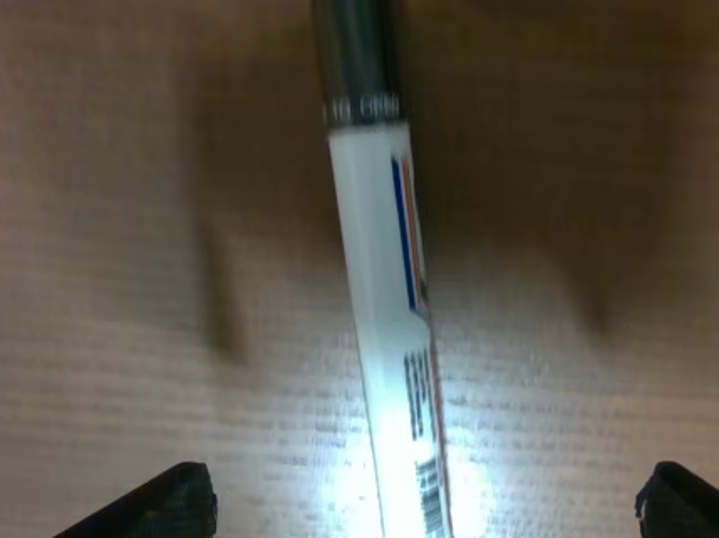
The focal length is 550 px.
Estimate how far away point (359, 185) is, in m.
0.096
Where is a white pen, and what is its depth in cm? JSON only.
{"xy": [354, 34], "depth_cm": 9.2}
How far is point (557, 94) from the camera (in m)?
0.106
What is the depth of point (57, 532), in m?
0.129
